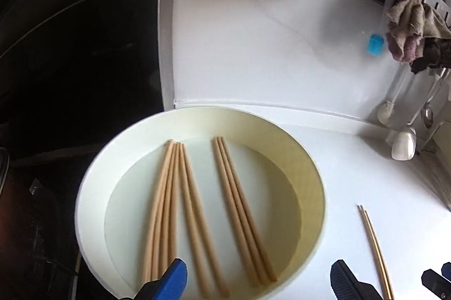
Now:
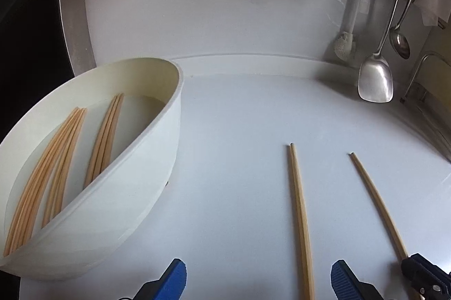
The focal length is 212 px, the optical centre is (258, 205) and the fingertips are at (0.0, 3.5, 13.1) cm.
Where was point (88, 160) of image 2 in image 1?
[223, 197]
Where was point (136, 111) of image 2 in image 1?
[247, 162]
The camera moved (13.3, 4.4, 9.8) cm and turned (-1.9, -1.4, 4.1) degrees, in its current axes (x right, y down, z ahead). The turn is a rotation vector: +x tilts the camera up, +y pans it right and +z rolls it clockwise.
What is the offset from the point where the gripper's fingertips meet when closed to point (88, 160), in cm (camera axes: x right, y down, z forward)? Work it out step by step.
Match in image 1: (223, 197)
Lens distortion: too large to triangulate
Depth ~ 15.9 cm
Right of the camera ~ -17.2 cm
Down from the camera ~ -4.5 cm
From the fingertips = (right, down, depth) - fingertips = (-17.2, -4.5, 15.9) - (0.0, 3.5, 13.1) = (-17.2, -8.0, 2.8) cm
Between the fingers? no
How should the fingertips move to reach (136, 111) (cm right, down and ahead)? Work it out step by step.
Match in image 1: (247, 162)
Lens distortion: too large to triangulate
Depth ~ 20.6 cm
Right of the camera ~ -14.7 cm
Down from the camera ~ -11.3 cm
From the fingertips = (right, down, depth) - fingertips = (-14.7, -11.3, 20.6) - (0.0, 3.5, 13.1) = (-14.7, -14.8, 7.5) cm
Between the fingers? no
